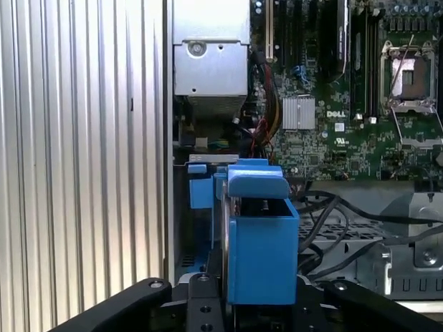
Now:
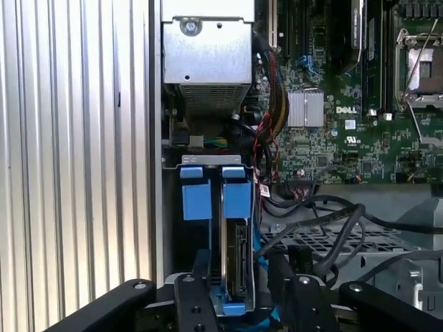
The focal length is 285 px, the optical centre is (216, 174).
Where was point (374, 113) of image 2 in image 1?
[360, 117]
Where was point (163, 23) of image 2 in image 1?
[174, 45]
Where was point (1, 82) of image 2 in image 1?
[28, 90]
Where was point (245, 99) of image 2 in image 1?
[244, 105]
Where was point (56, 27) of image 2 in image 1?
[77, 40]
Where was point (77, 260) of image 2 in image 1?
[94, 248]
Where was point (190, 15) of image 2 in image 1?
[196, 38]
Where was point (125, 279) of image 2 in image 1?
[137, 265]
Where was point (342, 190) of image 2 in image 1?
[332, 186]
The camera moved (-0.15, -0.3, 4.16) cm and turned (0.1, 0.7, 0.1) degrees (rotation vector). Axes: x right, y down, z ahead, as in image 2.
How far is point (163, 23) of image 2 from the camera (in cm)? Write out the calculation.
In image 1: (174, 45)
Lens distortion: small
Corrected for the turn = (174, 45) rotated by (-0.1, -0.7, -0.1) degrees = (170, 45)
Shift in y = 45 - 23 = 22 px
Pixels from centre = 45 - 174 = -129 px
Depth = (focal length · move down - pixels from centre · move ahead) / shift = (285 · (-0.3) - (-129) · 4.16) / 22 = (-85.5 - (-536.64)) / 22 = 451.14 / 22 = 20.5 cm
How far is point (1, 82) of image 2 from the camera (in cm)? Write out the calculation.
In image 1: (28, 90)
Lens distortion: small
Corrected for the turn = (28, 90) rotated by (-0.1, -0.7, -0.1) degrees = (23, 90)
Shift in x = 23 - 1 = 22 px
Pixels from centre = 23 - 216 = -193 px
Depth = (focal length · move right - pixels from centre · move ahead) / shift = (285 · (-0.15) - (-193) · 4.16) / 22 = (-42.75 - (-802.88)) / 22 = 760.13 / 22 = 34.6 cm
